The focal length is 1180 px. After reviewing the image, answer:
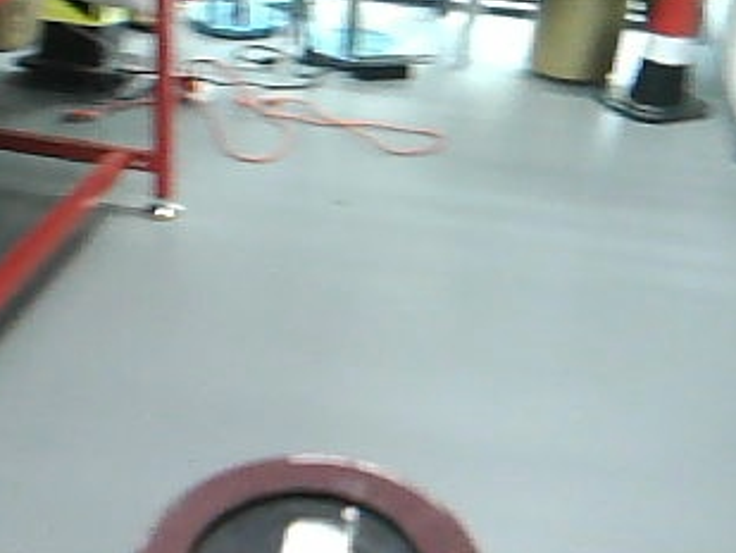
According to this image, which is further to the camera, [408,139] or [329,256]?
[408,139]

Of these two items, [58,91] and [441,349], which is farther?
[58,91]

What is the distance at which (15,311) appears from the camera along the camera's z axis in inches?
87.33

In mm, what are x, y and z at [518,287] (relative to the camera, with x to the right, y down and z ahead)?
(306, 23, 2434)

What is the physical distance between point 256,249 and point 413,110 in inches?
36.94

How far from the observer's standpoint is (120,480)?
5.912ft

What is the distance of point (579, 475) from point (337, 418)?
40.7cm

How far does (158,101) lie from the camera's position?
250.2 cm

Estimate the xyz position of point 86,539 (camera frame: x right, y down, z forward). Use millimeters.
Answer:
(-405, 381, 1677)

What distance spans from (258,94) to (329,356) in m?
1.34

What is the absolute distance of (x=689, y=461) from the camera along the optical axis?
1.95 meters

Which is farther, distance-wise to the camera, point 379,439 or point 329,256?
point 329,256

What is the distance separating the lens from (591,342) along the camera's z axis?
226.5cm

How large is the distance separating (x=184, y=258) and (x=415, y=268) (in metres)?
0.48

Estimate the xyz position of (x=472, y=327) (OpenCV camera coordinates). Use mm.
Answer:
(201, 99, 2280)

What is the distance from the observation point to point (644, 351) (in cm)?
224.4

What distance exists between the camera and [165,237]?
2.53m

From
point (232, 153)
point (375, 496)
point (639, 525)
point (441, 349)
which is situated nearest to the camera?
point (375, 496)

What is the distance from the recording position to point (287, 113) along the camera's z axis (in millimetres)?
3202

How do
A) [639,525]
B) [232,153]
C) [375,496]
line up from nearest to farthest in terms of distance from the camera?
[375,496]
[639,525]
[232,153]

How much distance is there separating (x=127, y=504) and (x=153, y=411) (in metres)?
0.24

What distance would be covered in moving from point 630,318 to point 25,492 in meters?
1.22

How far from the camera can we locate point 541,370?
216.1 centimetres
